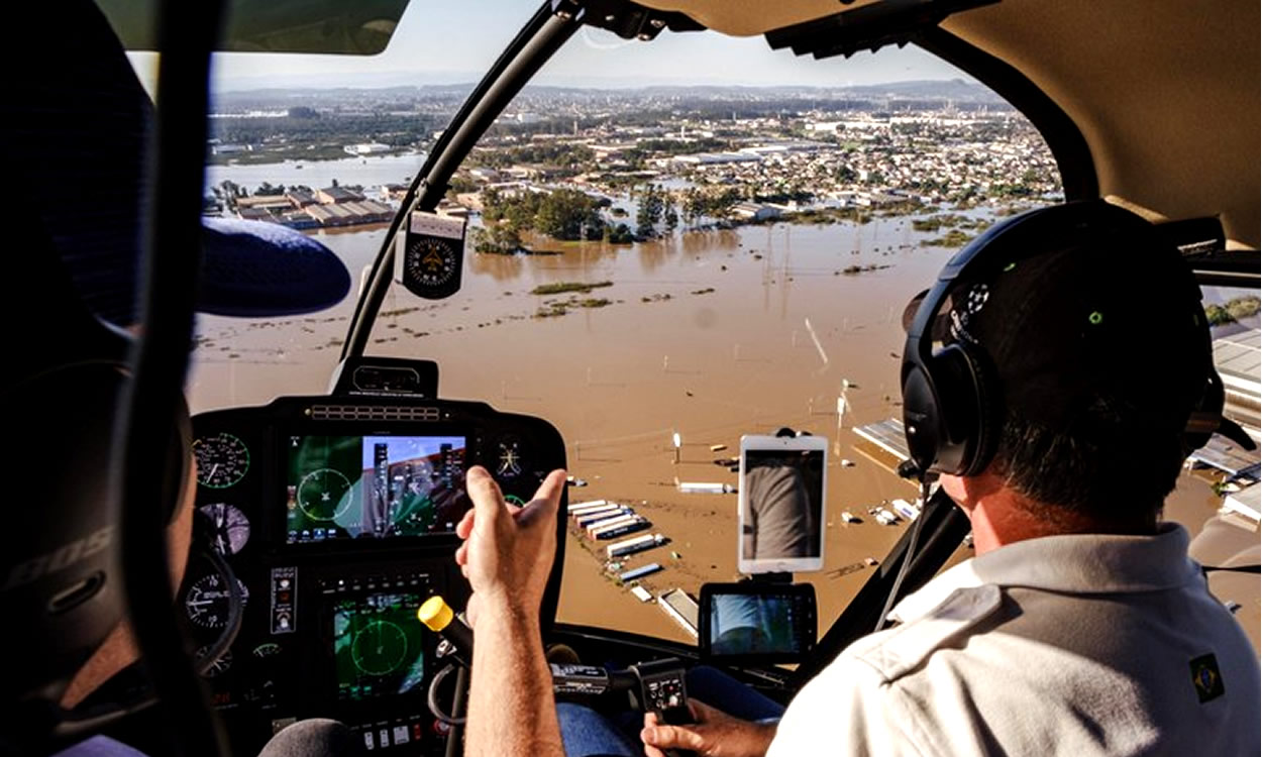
[request] From this vantage point, how far off is the headset ear cup at (959, 409)? A rough figure will do.
[reply] About 0.9 m from the camera.
[request] Which is at a greater distance from the camera, the black aviation headset at (969, 374) or the white tablet at (781, 504)?
[reply] It's the white tablet.
[request] Ignore everything else; how wide is the white tablet at (781, 504)? A rough figure will do.
[reply] Just about 0.1 m.
[request] Not the length, the width: how wide is the black aviation headset at (969, 374)? A rough figure will do.
[reply] About 0.2 m.
[request] Sanity check: how long is the white tablet at (781, 504) really? A rough figure will do.
[reply] I'd put the white tablet at (781, 504) at 0.2 m.
